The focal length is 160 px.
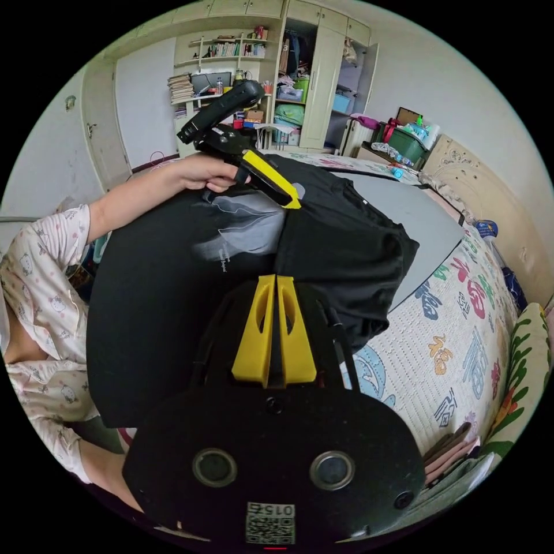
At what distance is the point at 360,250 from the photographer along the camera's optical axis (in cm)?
27.5

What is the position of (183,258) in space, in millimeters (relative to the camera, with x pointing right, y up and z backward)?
(-156, 36, -241)

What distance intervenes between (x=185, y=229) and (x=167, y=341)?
209 millimetres

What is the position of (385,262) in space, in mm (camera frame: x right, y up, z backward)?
(193, 31, -254)

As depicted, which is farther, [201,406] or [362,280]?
[362,280]

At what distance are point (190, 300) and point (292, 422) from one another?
0.681ft

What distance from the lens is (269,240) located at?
276 millimetres

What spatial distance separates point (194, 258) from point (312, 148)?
300.8 centimetres

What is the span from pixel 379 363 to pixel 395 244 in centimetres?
23.5

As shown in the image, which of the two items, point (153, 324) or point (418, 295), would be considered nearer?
point (153, 324)

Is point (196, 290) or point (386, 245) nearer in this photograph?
point (196, 290)

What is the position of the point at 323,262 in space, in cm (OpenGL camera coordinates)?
(7.3, 2.7, -25.2)

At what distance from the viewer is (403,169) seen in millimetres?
1057

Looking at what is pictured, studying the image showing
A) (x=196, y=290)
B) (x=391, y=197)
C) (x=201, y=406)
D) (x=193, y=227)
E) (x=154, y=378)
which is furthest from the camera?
(x=391, y=197)

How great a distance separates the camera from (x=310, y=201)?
36.7cm

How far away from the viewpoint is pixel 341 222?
323mm

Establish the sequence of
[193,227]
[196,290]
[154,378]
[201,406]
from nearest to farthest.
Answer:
[201,406] → [154,378] → [196,290] → [193,227]

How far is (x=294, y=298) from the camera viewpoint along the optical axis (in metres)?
0.096

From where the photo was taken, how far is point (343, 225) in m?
0.315

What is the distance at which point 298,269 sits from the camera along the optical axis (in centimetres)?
24.0

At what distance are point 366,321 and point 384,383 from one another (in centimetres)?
9.7

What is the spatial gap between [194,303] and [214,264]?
0.230ft

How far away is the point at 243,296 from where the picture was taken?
98 mm
